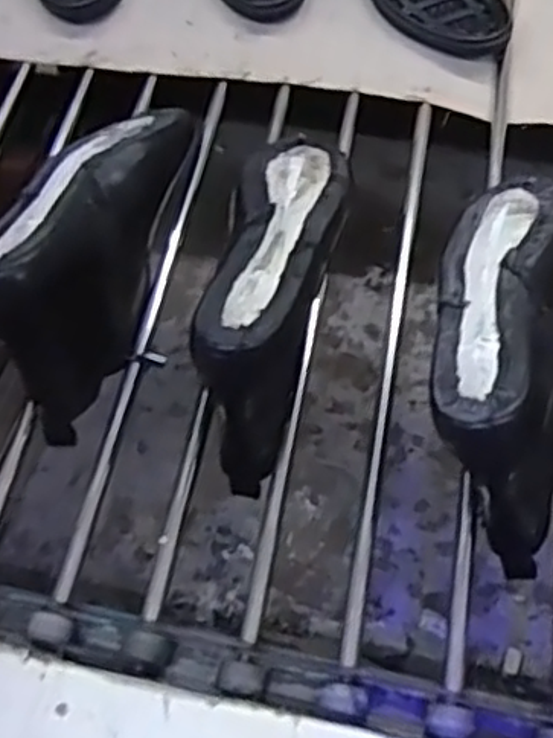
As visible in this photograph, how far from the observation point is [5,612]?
0.572 m

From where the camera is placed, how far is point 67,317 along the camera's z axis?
1.868ft

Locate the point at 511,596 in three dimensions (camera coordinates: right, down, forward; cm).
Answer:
(17.8, 16.7, 68.2)

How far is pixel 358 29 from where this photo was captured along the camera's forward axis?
722 mm

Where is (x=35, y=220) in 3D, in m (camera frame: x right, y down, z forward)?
(-0.156, -0.100, 0.574)

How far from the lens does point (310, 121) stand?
696 mm

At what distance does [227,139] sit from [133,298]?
166 mm

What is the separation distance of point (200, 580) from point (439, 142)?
442 mm

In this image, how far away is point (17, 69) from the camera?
75.5 cm

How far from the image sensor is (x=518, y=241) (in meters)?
0.550

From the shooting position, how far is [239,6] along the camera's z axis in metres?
0.753

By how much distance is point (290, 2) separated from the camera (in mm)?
746

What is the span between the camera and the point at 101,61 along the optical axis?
750 mm

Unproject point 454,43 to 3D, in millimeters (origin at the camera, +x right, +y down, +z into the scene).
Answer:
(152, -279, 709)

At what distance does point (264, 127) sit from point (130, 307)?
0.631 ft
